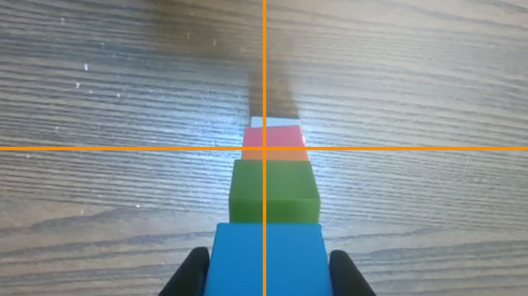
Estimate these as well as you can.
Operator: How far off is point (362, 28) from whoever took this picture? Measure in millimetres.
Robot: ~197 millimetres.
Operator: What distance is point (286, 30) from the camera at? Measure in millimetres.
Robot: ~197 millimetres.
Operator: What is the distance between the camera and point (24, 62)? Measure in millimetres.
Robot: ~201 millimetres.
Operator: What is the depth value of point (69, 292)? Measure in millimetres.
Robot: ~253 millimetres.
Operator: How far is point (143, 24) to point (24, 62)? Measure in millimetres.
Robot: ~64 millimetres.
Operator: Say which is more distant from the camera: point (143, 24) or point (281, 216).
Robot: Point (143, 24).
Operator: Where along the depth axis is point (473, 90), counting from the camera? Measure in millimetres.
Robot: ~209 millimetres.
